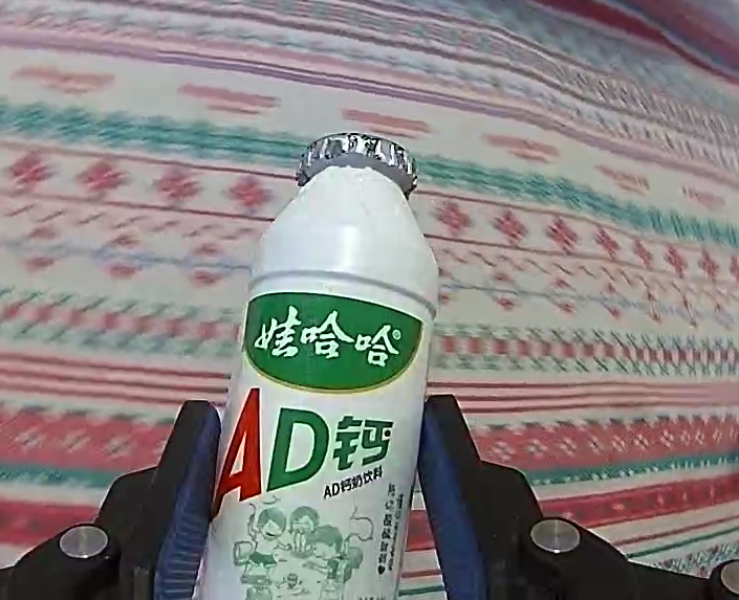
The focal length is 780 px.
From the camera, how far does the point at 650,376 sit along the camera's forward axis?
283mm

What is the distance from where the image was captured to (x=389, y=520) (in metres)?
0.097

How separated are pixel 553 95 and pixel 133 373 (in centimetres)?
26.7

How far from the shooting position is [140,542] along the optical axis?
0.072 m

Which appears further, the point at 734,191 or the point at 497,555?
the point at 734,191

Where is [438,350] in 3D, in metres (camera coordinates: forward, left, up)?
(0.245, -0.026, -0.019)

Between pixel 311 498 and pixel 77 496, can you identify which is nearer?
pixel 311 498

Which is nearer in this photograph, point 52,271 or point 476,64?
point 52,271

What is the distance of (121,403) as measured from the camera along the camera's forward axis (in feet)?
0.636

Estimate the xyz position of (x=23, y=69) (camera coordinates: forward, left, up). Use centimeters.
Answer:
(23.0, 14.3, 9.4)

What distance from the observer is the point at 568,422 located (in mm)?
253

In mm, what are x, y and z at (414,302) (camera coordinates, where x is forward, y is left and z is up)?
(104, -7, 0)

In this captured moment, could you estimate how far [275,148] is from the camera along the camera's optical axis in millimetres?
257

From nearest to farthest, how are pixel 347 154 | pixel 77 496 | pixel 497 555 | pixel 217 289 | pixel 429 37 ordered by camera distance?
pixel 497 555
pixel 347 154
pixel 77 496
pixel 217 289
pixel 429 37

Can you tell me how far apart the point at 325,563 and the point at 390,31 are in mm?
284

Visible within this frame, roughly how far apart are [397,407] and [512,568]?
0.112ft

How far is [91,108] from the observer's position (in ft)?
0.769

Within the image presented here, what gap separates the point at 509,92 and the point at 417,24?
0.061 metres

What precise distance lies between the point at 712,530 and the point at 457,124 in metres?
0.230

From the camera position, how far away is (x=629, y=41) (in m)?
0.404

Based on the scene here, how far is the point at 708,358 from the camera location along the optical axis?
1.002 feet

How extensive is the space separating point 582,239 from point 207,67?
0.625 feet

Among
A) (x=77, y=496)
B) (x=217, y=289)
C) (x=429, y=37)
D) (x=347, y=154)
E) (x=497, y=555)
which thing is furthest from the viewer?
(x=429, y=37)
